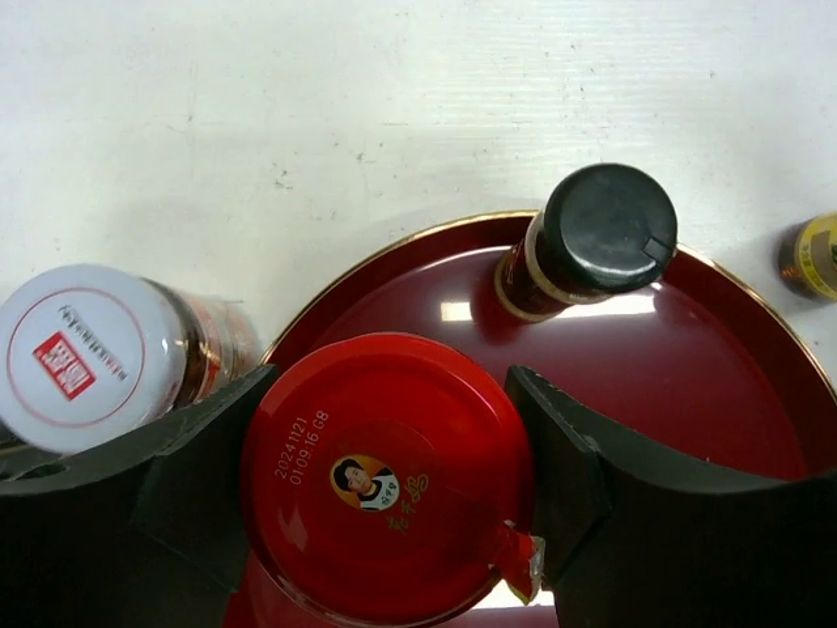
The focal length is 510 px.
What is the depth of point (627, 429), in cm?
9.4
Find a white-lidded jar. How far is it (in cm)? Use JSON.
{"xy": [109, 349], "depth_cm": 16.2}
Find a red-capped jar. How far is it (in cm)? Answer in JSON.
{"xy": [387, 489], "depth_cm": 10.7}
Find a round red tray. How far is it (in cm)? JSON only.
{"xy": [687, 359], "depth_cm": 25.4}
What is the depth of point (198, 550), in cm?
9.7
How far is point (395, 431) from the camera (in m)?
0.107
